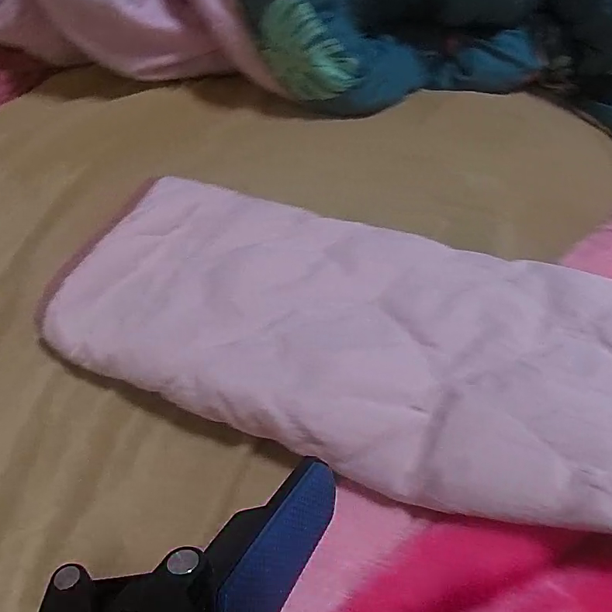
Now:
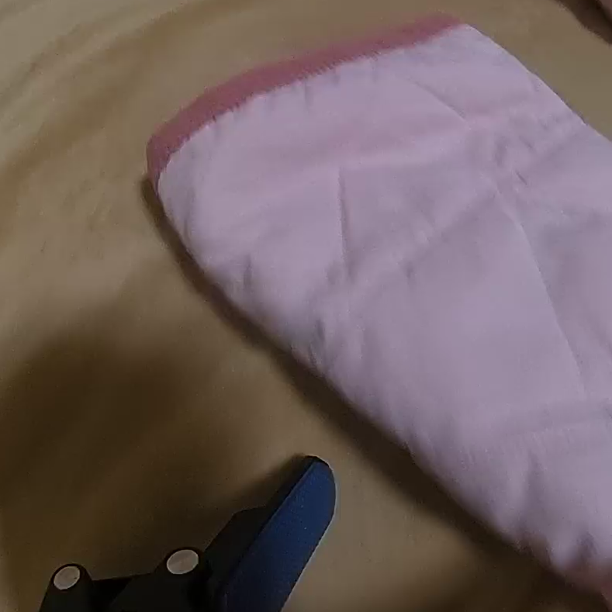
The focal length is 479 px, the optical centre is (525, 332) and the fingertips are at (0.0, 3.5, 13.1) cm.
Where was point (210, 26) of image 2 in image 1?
[41, 246]
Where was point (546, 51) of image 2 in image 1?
[233, 155]
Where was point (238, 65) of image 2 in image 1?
[58, 263]
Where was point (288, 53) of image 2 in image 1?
[82, 245]
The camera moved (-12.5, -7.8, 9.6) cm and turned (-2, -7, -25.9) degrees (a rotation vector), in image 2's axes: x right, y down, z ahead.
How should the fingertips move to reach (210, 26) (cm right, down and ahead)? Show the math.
Same point in image 1: (41, 246)
Lens distortion: too large to triangulate
Depth ≈ 13.8 cm
Right of the camera ≈ -13.3 cm
Down from the camera ≈ -12.9 cm
From the fingertips = (right, down, depth) - fingertips = (-13.3, -12.9, 13.8) - (0.0, 3.5, 13.1) = (-13.3, -16.4, 0.7) cm
Is that point where the fingertips would close? no
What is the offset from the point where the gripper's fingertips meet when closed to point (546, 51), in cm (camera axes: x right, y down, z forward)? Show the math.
Same point in image 1: (233, 155)
Lens distortion: too large to triangulate
Depth ≈ 24.2 cm
Right of the camera ≈ 1.2 cm
Down from the camera ≈ -16.2 cm
From the fingertips = (right, down, depth) - fingertips = (1.2, -16.2, 24.2) - (0.0, 3.5, 13.1) = (1.2, -19.7, 11.1) cm
Is that point where the fingertips would close? no
